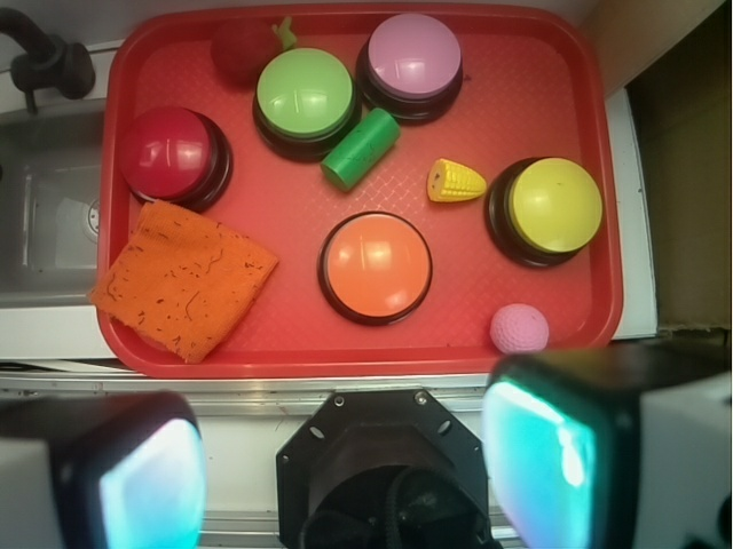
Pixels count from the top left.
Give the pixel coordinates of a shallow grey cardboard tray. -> No shallow grey cardboard tray in view, so I can't say.
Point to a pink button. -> (412, 56)
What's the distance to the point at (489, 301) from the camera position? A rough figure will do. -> I'd say 30 centimeters.
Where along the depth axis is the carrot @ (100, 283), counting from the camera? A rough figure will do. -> The camera can't see the carrot from here.
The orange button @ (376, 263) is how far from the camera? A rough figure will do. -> Somewhere near 27 centimeters.
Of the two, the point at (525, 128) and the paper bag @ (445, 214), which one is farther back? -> The camera can't see the paper bag from here.
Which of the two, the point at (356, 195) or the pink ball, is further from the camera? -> The point at (356, 195) is the farther one.
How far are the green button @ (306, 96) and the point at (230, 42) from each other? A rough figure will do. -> The distance is about 8 centimeters.
